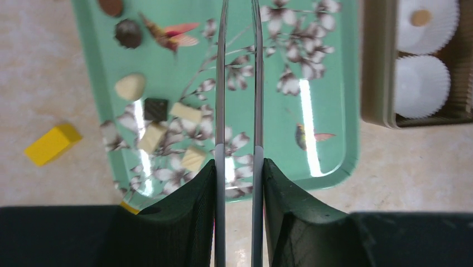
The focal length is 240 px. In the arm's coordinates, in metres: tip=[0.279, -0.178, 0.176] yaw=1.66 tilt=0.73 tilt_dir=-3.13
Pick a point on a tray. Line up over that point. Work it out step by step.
Tray: pixel (329, 83)
Spot straight below the gripper: (231, 131)
Gap right in the picture: about 0.121 m
Gap up in the picture: about 0.059 m
Picture right, in the arm's axes = (cos(yaw), sin(yaw)) = (cos(1.66), sin(1.66)) = (-0.089, 0.996)
Picture up, in the arm's axes = (-sin(yaw), cos(yaw)) = (-0.996, -0.089)
Move = gap right * picture right + gap up * picture up = 0.121 * (-0.089, 0.996) + 0.059 * (-0.996, -0.089) = (-0.070, 0.115) m
Goal = tip + move = (0.279, -0.178) + (-0.070, 0.115) = (0.209, -0.063) m
Length of the move = sqrt((-0.070)^2 + 0.115^2) = 0.135 m
Lined up to begin with (within 0.02 m)? 0.135 >= 0.02, so no
